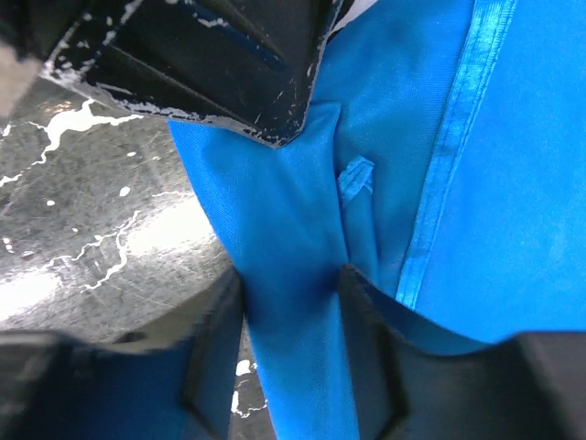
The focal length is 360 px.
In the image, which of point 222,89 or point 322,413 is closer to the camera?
point 222,89

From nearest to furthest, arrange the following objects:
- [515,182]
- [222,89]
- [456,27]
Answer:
[222,89] → [456,27] → [515,182]

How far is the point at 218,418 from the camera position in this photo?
3.88 inches

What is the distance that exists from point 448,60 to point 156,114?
10.3 centimetres

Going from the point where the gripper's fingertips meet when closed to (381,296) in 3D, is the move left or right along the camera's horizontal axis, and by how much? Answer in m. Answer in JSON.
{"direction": "right", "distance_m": 0.026}

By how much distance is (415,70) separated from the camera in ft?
0.413

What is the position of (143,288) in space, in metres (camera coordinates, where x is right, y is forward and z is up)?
(-0.066, 0.153, -0.028)

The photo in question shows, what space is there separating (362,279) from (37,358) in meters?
0.098

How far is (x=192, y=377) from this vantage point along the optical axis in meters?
0.075

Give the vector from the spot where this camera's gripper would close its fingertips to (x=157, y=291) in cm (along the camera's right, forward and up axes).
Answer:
(-5.8, 0.5, -1.0)

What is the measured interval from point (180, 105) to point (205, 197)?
0.052 metres

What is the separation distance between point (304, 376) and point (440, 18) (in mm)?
142

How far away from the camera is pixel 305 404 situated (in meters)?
0.148

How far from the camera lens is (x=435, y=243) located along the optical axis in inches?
5.78

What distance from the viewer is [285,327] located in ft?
0.460

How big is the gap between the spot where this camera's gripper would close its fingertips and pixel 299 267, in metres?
0.014

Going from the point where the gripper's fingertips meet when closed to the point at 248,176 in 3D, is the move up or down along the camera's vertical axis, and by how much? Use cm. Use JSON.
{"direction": "up", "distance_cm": 3.6}

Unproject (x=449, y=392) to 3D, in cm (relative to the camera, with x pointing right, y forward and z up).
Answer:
(2.1, 5.0, -2.4)

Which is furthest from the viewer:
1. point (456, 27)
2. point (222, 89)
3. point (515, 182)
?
point (515, 182)

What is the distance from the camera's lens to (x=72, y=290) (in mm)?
152

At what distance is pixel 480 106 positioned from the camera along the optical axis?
5.20 inches

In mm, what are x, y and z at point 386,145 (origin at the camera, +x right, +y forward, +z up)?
(34, 134, 29)

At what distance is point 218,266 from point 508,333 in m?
0.137

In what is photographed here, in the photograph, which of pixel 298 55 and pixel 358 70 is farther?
pixel 358 70

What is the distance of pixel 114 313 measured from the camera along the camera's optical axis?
15.6cm

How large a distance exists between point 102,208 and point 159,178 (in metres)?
0.027
